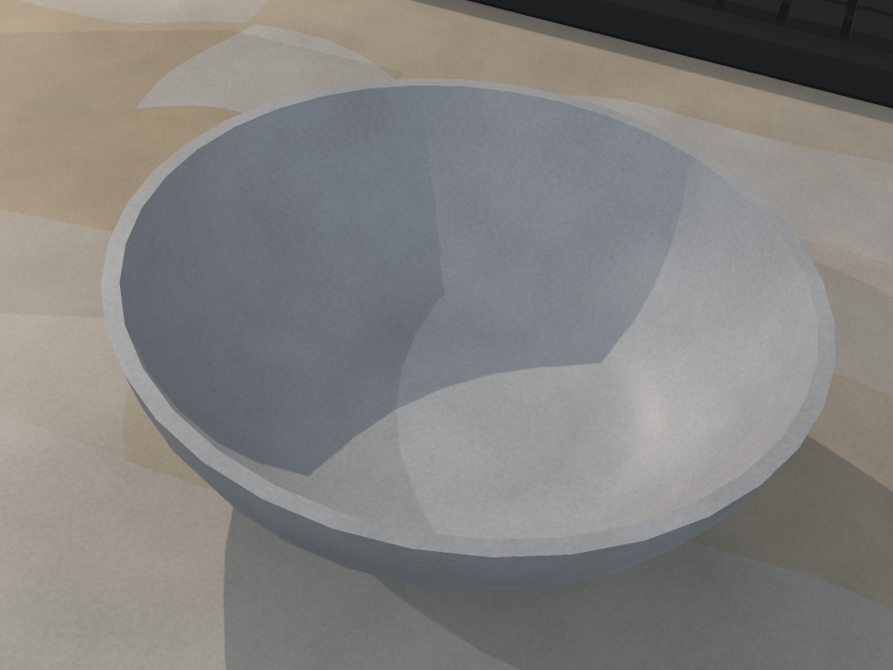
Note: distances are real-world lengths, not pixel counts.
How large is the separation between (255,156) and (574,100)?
70 mm

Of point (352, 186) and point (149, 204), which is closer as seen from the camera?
point (149, 204)

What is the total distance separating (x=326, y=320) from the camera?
0.241 m

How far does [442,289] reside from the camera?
0.252 metres

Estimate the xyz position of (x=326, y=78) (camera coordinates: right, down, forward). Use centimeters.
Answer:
(-3.4, -7.3, 32.4)

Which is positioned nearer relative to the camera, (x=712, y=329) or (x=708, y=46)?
(x=712, y=329)

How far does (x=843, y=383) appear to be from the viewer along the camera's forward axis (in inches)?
9.77

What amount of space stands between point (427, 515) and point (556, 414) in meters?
0.037

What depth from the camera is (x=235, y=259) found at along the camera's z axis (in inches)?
9.09

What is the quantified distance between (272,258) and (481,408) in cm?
5.4

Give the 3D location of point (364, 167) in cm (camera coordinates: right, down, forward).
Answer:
(-1.8, -3.7, 24.9)

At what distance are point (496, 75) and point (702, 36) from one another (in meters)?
0.065

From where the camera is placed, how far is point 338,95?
241 millimetres

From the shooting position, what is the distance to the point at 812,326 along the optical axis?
0.657 ft

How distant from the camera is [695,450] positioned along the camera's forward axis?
0.688 ft

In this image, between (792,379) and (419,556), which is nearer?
(419,556)

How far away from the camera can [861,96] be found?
33.8 centimetres
